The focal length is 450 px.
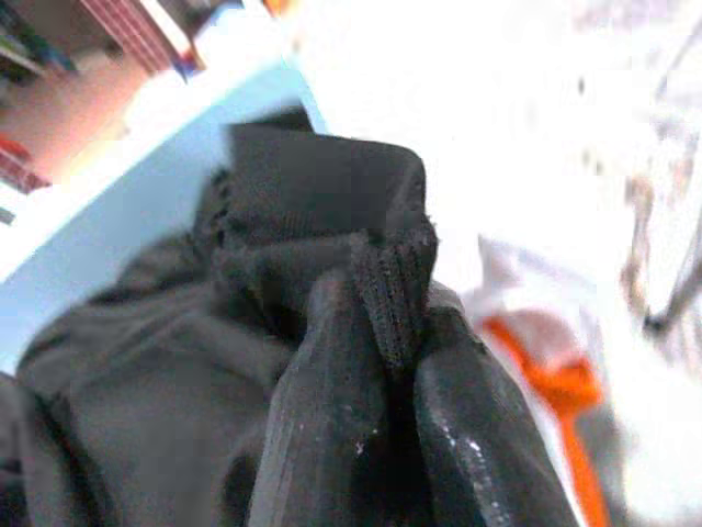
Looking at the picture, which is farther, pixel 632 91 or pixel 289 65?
pixel 632 91

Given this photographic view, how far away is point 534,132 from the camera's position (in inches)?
40.22

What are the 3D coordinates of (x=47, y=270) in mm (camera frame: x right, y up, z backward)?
(-250, -4, -359)

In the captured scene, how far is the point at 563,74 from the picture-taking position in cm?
107.1

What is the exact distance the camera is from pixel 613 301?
78.6 cm

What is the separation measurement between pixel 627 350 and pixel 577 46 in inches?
30.21

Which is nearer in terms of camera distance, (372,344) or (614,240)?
(372,344)

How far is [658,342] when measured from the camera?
2.398 ft

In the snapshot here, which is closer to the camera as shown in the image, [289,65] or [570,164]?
[289,65]

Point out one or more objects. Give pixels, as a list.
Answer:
- black garment (297, 208)

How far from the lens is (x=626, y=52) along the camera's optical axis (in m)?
1.03

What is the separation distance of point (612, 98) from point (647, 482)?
77.3 cm

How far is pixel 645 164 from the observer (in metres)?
0.89

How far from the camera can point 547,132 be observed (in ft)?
3.31

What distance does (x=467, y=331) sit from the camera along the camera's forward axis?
0.07 meters

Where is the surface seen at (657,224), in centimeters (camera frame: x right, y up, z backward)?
(55.0, 7.5, -82.1)

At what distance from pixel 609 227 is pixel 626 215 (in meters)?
0.04

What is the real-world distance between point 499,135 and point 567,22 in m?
0.39
